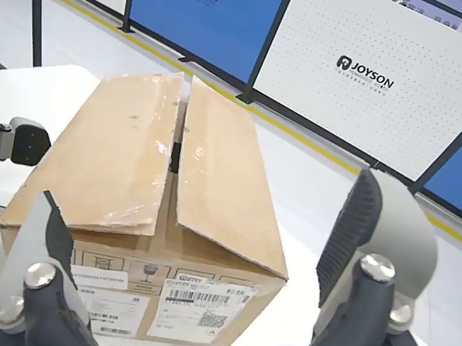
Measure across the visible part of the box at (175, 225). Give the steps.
Real size ≈ 26.7 cm
Edge pixels: (59, 136), (271, 299)
Size in pixels = √((271 - 59)² + (299 - 136)²) = 267 px
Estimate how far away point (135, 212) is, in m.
0.242
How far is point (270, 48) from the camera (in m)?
2.346
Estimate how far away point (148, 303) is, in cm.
28.8
